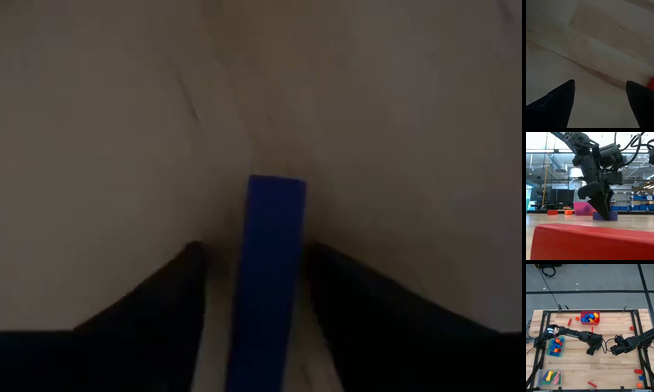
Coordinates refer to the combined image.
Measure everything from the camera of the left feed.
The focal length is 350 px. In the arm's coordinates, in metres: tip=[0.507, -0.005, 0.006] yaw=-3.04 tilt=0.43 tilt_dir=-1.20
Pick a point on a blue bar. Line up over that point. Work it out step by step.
Blue bar: pixel (270, 273)
Where the gripper would land: (264, 260)
Offset right in the picture: about 0.002 m
Offset up in the picture: about 0.000 m
Picture right, in the arm's axes = (cos(yaw), sin(yaw)) = (cos(-3.04), sin(-3.04)) = (-0.995, -0.101)
Picture up, in the arm's axes = (-sin(yaw), cos(yaw)) = (0.101, -0.995)
Move = offset right * picture right + offset up * picture up = 0.002 * (-0.995, -0.101) + 0.000 * (0.101, -0.995) = (-0.002, 0.000) m
Target = tip + move = (0.507, -0.005) + (-0.002, 0.000) = (0.505, -0.005) m
Distance to move = sqrt((-0.002)^2 + 0.000^2) = 0.002 m
Already lined up (within 0.02 m)? 0.002 < 0.02, so yes
